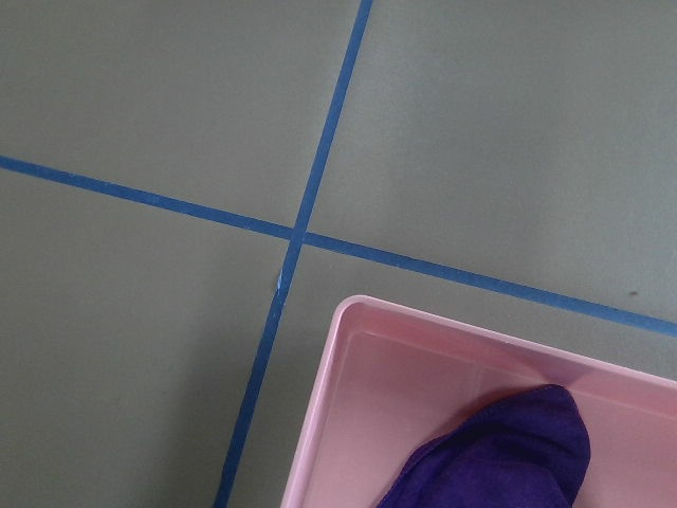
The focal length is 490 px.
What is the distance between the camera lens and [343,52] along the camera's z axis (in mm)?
421

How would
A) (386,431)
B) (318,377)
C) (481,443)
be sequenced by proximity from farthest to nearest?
(386,431) > (481,443) > (318,377)

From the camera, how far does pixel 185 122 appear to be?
0.408m

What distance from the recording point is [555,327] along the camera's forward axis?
36.9 centimetres

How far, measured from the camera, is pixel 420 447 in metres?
0.345

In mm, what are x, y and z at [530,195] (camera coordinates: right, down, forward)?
(152, -46, 391)

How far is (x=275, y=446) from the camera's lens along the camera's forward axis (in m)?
0.352

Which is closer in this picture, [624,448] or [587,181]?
[624,448]

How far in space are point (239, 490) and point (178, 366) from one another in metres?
0.099

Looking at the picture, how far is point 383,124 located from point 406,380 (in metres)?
0.206

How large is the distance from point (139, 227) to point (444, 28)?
1.011 ft

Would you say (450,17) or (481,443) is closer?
(481,443)

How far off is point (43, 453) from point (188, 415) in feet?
0.351

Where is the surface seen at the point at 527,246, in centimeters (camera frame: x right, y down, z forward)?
(14.7, -0.5, 38.3)

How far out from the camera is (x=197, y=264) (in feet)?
1.251

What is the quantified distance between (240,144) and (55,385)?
9.13 inches

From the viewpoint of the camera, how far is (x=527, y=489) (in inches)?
11.68

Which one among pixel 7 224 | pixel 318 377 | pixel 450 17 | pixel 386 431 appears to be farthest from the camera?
pixel 450 17

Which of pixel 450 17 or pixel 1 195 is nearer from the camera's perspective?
pixel 1 195

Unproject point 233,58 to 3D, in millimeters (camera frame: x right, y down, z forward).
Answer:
(-92, -166, 420)

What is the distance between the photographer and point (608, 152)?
399mm

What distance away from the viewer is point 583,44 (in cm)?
42.2

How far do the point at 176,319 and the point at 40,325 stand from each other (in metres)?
0.103
